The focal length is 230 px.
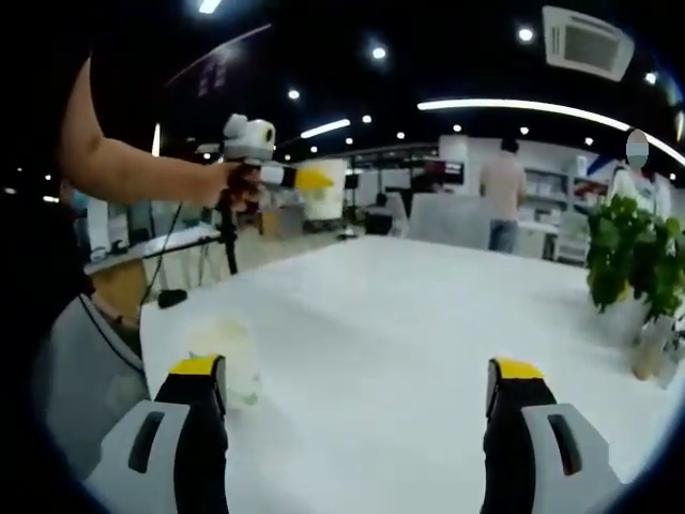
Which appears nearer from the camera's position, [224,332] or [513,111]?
[224,332]

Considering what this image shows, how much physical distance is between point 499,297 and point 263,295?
0.605m

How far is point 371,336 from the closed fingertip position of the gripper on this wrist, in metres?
0.262

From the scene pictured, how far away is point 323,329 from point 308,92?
12.790 ft

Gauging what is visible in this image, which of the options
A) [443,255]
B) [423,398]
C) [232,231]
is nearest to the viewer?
[423,398]

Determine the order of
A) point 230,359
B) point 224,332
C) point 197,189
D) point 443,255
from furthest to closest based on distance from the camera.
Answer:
point 443,255, point 197,189, point 224,332, point 230,359

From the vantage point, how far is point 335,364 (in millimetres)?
309

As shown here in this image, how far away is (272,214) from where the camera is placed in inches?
209.28

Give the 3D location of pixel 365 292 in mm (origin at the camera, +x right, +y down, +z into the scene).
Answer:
(30, 81, 556)

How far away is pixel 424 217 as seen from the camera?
3.794 ft

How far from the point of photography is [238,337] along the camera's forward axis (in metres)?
0.200

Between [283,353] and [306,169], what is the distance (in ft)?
0.914

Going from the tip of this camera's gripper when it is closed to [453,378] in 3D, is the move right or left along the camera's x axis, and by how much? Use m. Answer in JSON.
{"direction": "right", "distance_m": 0.127}

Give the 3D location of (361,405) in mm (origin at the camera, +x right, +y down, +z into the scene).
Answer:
(10, 175, 233)

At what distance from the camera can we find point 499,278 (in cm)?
61.1

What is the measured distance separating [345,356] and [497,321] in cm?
31.3

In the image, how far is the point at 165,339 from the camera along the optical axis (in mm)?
315

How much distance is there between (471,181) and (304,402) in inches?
209.03

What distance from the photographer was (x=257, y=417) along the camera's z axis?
0.203m

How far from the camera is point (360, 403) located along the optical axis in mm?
236

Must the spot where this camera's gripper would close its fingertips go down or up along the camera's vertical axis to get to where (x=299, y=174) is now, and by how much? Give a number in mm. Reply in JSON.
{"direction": "up", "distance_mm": 169}

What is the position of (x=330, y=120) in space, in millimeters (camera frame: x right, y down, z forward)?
(-502, -3051, 4270)

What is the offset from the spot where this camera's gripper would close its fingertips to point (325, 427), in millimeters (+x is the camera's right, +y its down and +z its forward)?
(-41, 130, 72)

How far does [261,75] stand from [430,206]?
301.9 cm

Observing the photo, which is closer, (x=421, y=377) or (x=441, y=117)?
(x=421, y=377)

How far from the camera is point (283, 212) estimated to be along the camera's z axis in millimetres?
5289

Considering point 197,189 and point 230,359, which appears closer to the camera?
point 230,359
